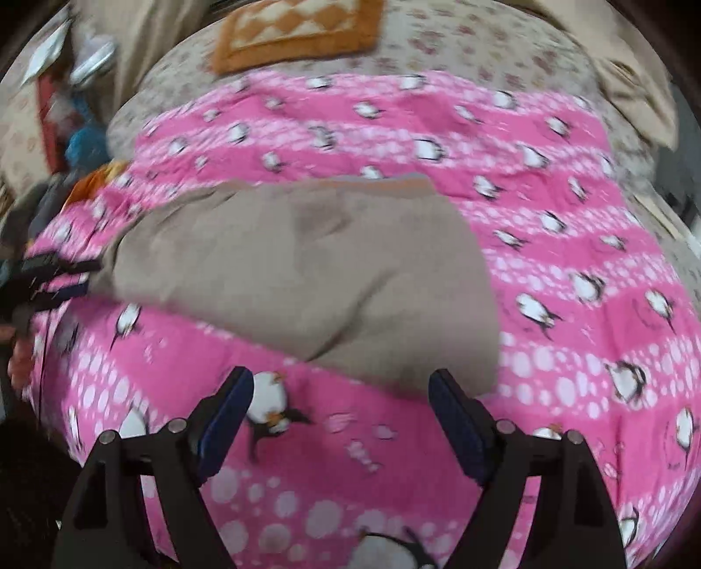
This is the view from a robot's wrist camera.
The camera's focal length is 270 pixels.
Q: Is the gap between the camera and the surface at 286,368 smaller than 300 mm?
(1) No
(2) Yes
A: (2)
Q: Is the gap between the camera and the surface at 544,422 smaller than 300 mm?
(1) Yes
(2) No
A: (1)
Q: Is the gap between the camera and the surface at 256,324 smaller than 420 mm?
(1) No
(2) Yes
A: (2)
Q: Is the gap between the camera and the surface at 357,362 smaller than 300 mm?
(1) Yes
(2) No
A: (1)
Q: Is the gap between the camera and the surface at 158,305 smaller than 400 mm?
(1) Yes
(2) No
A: (1)
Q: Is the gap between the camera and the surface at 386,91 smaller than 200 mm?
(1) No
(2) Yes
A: (1)
